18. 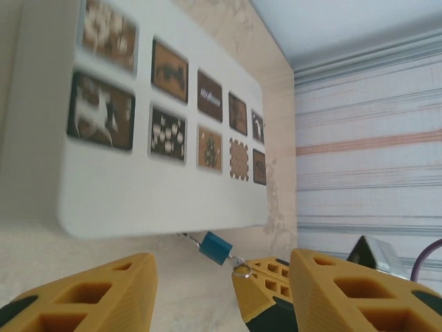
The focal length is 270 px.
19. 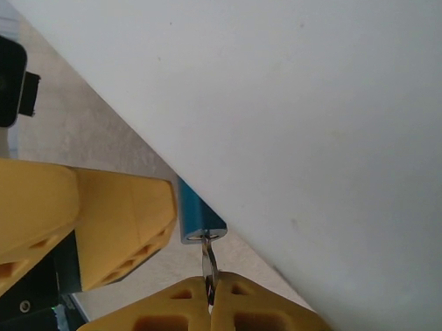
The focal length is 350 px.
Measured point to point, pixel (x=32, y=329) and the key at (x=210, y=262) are 13.3 inches apart.
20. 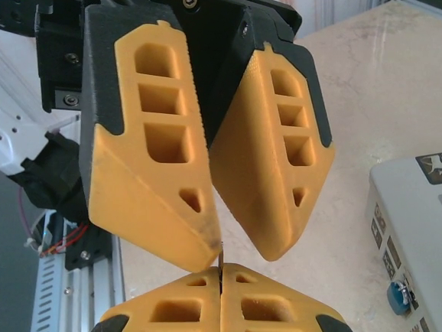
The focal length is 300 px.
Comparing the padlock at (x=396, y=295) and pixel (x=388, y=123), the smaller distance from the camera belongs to the padlock at (x=396, y=295).
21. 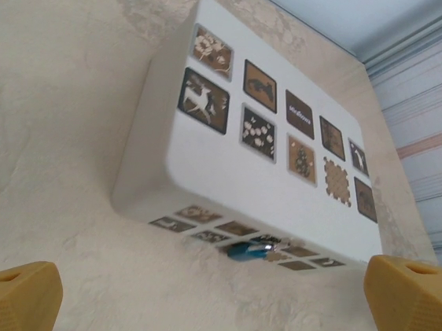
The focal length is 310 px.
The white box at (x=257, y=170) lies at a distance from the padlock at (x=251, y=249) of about 2.9 inches.
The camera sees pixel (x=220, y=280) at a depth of 10.5 inches.
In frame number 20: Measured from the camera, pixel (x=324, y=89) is 21.8 inches away.
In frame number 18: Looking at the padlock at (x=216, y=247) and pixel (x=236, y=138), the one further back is pixel (x=236, y=138).
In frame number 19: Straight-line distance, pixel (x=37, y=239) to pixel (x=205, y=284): 1.7 inches.
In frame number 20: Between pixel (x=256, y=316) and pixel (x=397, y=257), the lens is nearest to pixel (x=256, y=316).
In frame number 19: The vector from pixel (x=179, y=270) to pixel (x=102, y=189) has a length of 3.5 inches.
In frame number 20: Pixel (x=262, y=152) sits 3.7 inches from the camera.
